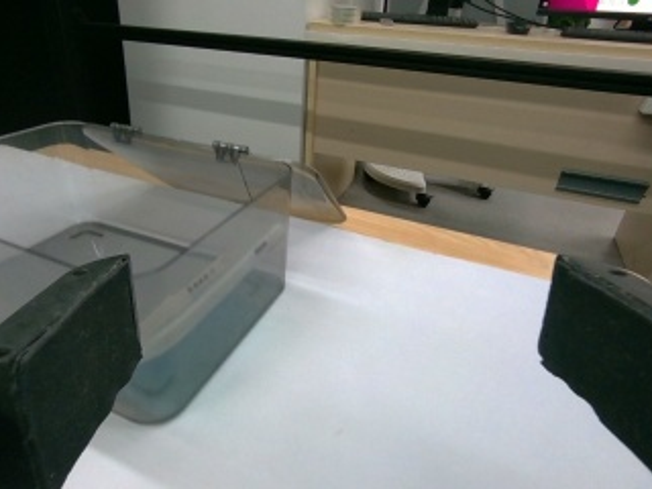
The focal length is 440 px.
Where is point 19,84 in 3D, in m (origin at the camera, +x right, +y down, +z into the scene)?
(-0.895, -0.468, 1.230)

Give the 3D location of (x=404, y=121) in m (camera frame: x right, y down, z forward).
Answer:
(0.243, -0.385, 1.400)

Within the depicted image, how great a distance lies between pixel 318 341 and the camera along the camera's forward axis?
0.995 feet

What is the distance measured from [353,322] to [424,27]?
1.318 metres

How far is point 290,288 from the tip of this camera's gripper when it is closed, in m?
0.244

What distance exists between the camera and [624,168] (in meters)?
1.251

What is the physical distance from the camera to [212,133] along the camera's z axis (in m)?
1.617

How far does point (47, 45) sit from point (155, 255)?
1.269 meters

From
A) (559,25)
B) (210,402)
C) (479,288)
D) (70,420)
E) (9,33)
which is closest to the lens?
(70,420)

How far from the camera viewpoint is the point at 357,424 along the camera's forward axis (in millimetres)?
246

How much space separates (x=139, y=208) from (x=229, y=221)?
8.14 inches

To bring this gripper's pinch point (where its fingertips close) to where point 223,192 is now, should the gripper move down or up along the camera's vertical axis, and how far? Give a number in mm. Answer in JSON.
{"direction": "up", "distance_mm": 48}

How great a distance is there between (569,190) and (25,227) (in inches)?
54.28

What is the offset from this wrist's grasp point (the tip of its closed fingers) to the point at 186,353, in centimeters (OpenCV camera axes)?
(-7.6, 5.1, 11.8)

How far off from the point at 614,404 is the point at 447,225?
5.825ft

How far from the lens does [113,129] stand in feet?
1.198

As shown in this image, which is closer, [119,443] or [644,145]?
[119,443]

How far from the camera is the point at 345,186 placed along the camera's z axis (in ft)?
6.628

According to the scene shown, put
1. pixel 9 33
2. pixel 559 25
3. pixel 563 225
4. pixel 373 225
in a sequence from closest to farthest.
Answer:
pixel 373 225 < pixel 9 33 < pixel 559 25 < pixel 563 225

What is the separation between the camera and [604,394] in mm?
80

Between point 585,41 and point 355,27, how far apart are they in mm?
623

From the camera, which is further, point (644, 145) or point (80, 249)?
point (644, 145)

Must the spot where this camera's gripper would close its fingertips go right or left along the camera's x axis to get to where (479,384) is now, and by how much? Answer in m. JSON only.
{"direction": "right", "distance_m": 0.094}

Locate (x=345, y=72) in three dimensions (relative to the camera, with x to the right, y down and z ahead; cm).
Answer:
(5.9, -53.7, 138.6)

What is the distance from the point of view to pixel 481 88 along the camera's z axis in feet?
4.202

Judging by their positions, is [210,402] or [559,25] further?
[559,25]

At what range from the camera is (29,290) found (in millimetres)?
211
